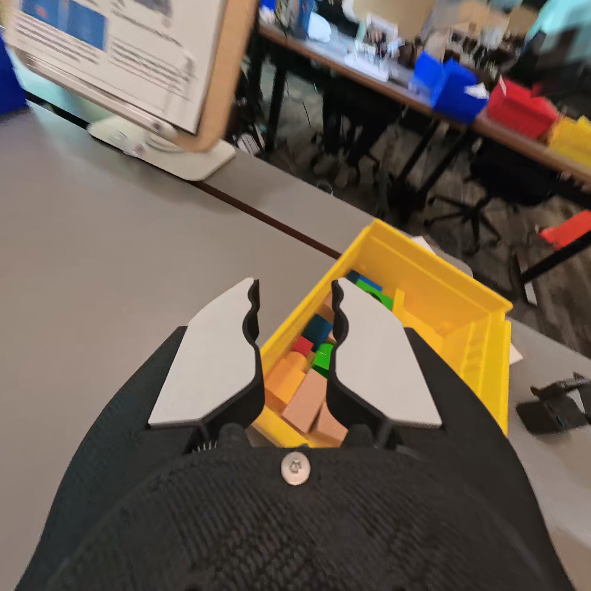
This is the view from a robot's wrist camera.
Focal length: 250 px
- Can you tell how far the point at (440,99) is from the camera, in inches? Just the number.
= 44
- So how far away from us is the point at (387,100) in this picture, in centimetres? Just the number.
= 128
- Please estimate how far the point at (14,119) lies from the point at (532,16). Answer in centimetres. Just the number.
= 512
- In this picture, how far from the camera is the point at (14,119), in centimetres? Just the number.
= 42
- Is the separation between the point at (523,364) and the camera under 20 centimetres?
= no
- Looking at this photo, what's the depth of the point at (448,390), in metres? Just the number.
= 0.07
